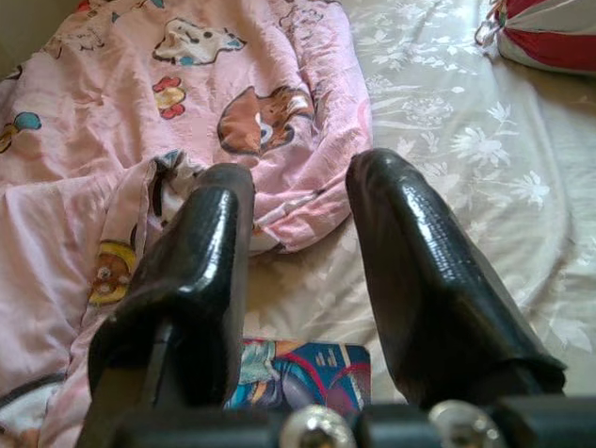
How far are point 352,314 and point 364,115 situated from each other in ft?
1.032

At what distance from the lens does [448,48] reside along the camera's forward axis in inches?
30.55

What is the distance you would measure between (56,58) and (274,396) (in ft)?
2.546

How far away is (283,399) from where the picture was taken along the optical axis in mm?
339

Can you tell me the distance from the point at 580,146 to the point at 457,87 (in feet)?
0.733

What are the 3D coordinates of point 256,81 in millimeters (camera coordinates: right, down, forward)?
(-76, -257, 676)

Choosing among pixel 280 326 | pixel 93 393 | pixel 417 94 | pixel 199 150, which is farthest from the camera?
pixel 417 94

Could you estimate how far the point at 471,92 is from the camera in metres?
0.669

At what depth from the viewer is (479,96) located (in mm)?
659

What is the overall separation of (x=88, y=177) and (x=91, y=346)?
41.6 centimetres

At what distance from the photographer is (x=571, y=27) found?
2.004 feet

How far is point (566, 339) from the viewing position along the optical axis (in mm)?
377

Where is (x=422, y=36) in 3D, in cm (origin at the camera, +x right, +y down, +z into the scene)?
(27.2, -41.1, 81.8)

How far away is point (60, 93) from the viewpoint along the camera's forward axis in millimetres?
661

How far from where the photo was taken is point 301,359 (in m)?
0.357

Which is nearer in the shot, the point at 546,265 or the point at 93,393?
the point at 93,393

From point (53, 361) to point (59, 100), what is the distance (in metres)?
0.494

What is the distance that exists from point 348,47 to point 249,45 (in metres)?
0.210

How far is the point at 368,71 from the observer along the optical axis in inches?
28.62

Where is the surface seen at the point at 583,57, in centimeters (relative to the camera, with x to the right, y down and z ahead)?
(48.3, -28.2, 63.4)

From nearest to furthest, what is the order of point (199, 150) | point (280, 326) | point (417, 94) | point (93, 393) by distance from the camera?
1. point (93, 393)
2. point (280, 326)
3. point (199, 150)
4. point (417, 94)

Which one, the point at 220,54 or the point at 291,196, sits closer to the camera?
the point at 291,196

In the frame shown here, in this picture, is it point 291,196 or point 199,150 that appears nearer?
point 291,196
